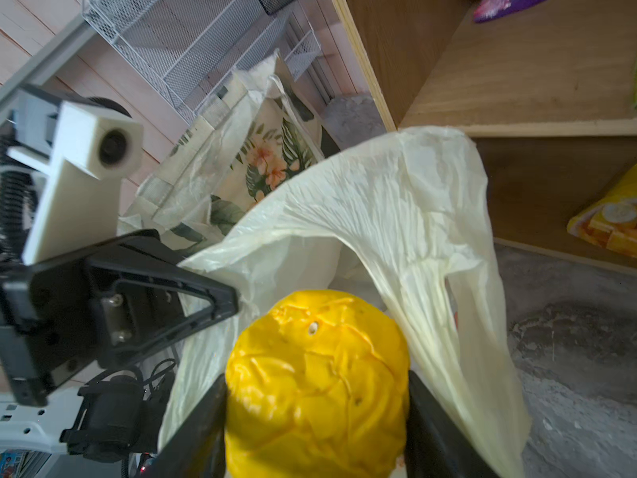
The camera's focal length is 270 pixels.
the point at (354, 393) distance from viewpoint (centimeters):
7
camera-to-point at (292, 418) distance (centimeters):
7
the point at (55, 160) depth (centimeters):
13
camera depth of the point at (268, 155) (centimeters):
29
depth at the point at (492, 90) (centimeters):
22
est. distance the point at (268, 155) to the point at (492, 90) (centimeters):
21
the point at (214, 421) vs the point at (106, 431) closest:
point at (214, 421)
